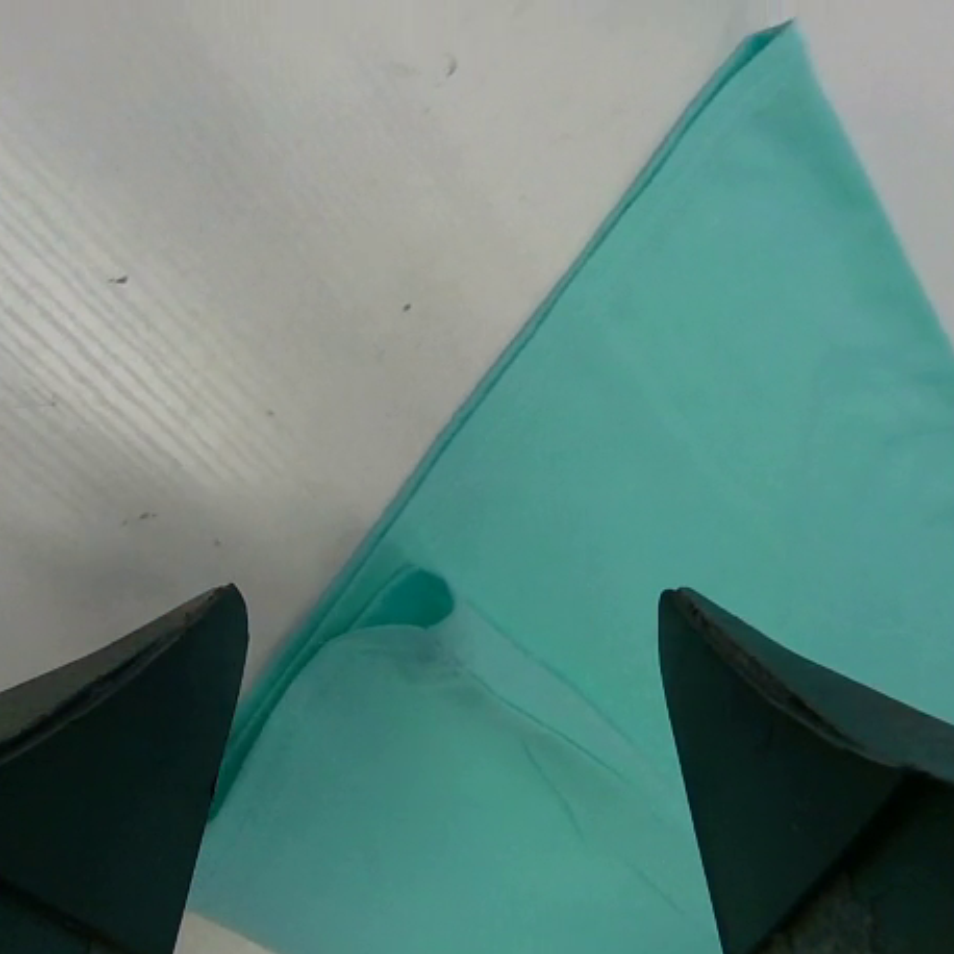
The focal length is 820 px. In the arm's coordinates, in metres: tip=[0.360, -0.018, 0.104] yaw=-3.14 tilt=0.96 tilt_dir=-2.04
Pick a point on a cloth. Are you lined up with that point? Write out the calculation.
Cloth: pixel (738, 415)
Where the gripper would land, going straight down: (294, 554)
Gap right in the picture ≈ 0.168 m
Gap up in the picture ≈ 0.043 m
Picture right, in the arm's axes = (cos(yaw), sin(yaw)) = (cos(-3.14), sin(-3.14)) = (-1.000, -0.002)
Picture up, in the arm's axes = (-sin(yaw), cos(yaw)) = (0.002, -1.000)
Move = gap right · picture right + gap up · picture up = 0.168 · (-1.000, -0.002) + 0.043 · (0.002, -1.000) = (-0.168, -0.043) m
Goal = tip + move = (0.360, -0.018) + (-0.168, -0.043) = (0.192, -0.061) m
Length of the move = √((-0.168)² + (-0.043)²) = 0.173 m
Lined up (within 0.02 m)? 0.173 ≥ 0.02, so no
